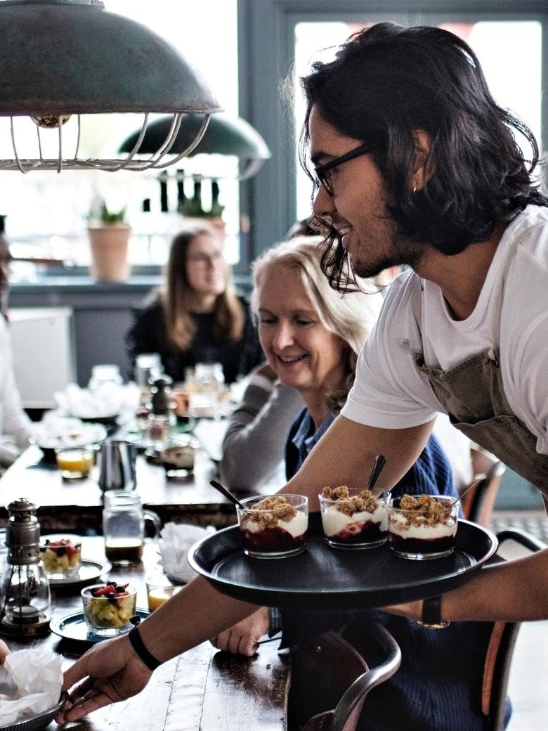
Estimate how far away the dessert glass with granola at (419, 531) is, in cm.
152.5
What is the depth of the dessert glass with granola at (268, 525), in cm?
155.3
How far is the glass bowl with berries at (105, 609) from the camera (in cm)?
199.1
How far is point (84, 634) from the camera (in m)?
2.010
